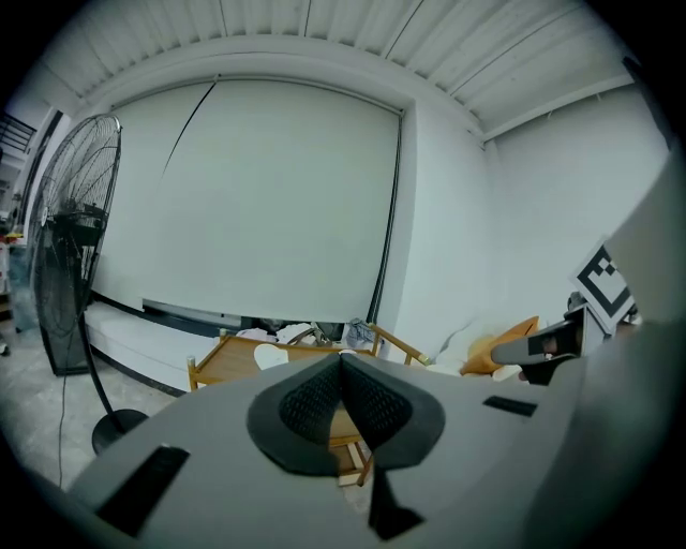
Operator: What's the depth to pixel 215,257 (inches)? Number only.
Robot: 33.4
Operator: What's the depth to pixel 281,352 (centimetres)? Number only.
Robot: 51.5
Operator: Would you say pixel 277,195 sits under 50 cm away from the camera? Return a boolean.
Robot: False
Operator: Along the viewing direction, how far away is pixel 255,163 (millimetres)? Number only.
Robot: 854
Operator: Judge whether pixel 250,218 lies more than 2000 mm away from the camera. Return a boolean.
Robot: False
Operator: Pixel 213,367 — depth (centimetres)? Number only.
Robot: 37.5
